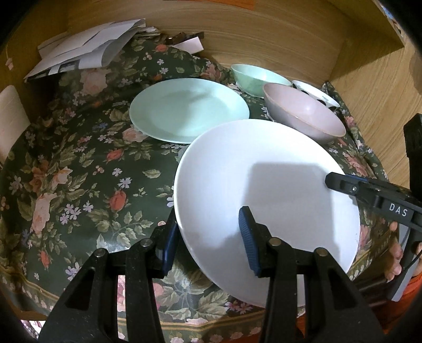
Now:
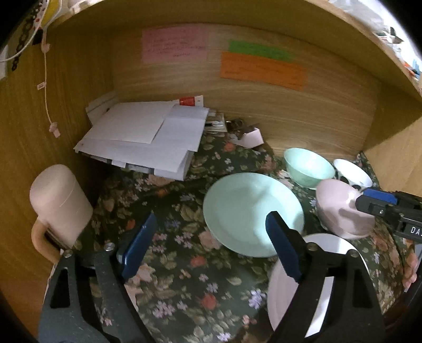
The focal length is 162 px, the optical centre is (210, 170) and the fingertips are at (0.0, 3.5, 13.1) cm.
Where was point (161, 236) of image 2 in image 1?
[86, 139]
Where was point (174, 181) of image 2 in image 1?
[106, 88]
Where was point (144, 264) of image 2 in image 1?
[65, 167]
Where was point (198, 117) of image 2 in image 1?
[130, 22]
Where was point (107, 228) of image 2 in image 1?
[42, 143]
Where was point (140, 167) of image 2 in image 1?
[68, 65]
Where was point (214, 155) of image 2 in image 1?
[145, 55]
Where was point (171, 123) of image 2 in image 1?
[104, 31]
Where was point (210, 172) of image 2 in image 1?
[142, 75]
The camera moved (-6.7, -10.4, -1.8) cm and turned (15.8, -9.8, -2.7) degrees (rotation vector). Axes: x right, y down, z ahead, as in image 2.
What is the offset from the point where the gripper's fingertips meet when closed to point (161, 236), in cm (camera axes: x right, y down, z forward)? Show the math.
In image 1: (86, 139)
Lens distortion: too large to triangulate
Depth ≈ 23.2 cm
Right of the camera ≈ -7.9 cm
Down from the camera ≈ 10.5 cm
From the fingertips = (right, down, depth) - fingertips = (-7.9, 10.5, 23.2) - (0.0, 3.5, 13.1) = (-7.9, 7.0, 10.1) cm
Between the fingers? no
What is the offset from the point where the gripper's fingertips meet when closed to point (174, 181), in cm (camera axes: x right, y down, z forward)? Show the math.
In image 1: (106, 88)
Lens distortion: too large to triangulate
Depth ≈ 29.1 cm
Right of the camera ≈ -6.7 cm
Down from the camera ≈ 2.0 cm
From the fingertips = (right, down, depth) - fingertips = (-6.7, 2.0, 29.1) - (0.0, 3.5, 13.1) = (-6.7, -1.5, 16.0) cm
Between the fingers? no
